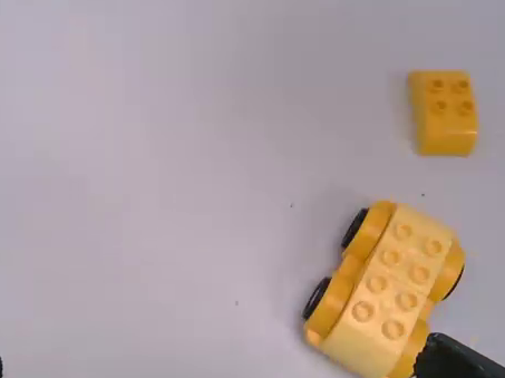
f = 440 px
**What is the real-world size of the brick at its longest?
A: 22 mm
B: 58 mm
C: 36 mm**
B

